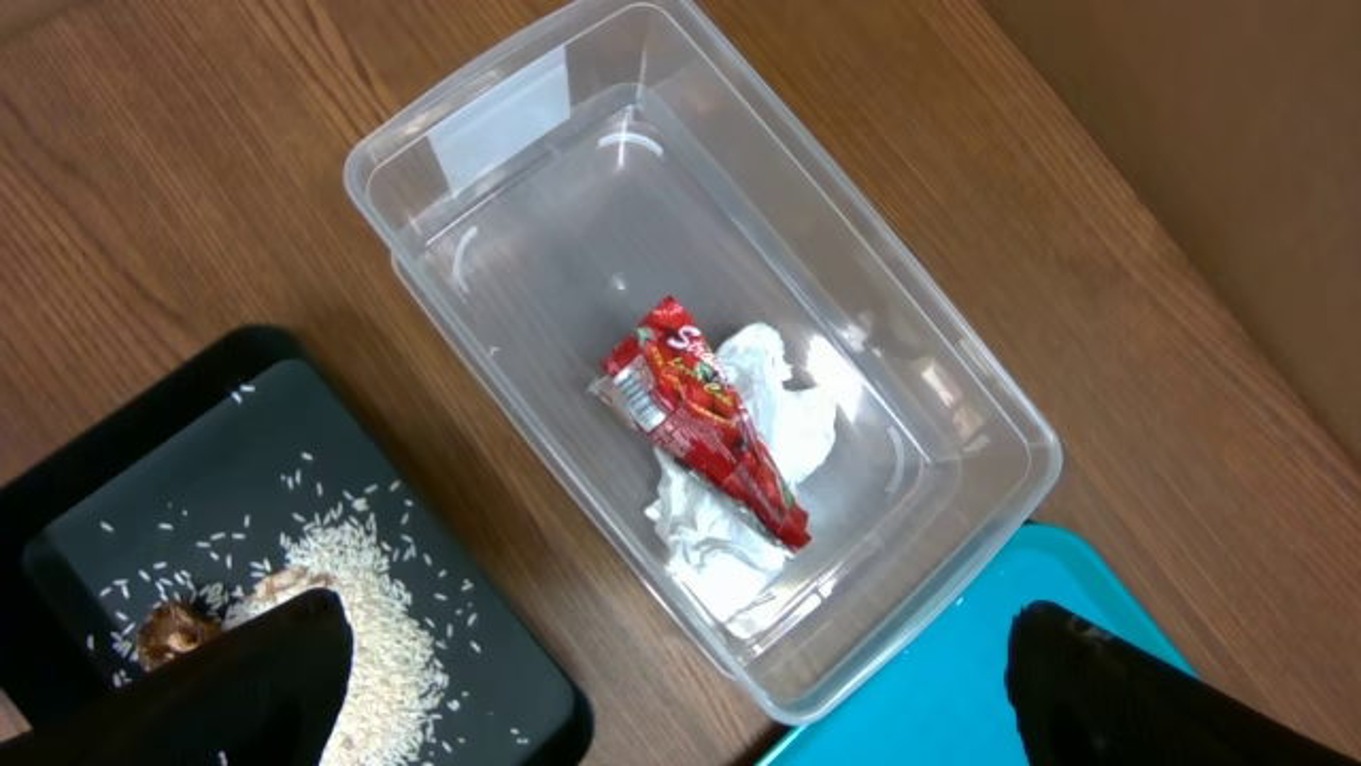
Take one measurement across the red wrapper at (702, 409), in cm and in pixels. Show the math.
Physical size ≈ 12.2 cm
Edges: (629, 336), (805, 512)
Size in the image = √((805 − 629)² + (512 − 336)²) = 249 px
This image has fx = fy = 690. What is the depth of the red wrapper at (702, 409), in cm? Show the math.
Depth = focal length × physical size ÷ size in the image = 690 × 12.2 ÷ 249 = 33.8 cm
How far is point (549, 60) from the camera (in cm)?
33.2
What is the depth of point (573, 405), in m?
0.39
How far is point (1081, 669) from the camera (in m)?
0.08
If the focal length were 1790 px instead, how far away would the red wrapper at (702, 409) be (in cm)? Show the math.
Depth = focal length × physical size ÷ size in the image = 1790 × 12.2 ÷ 249 = 87.7 cm
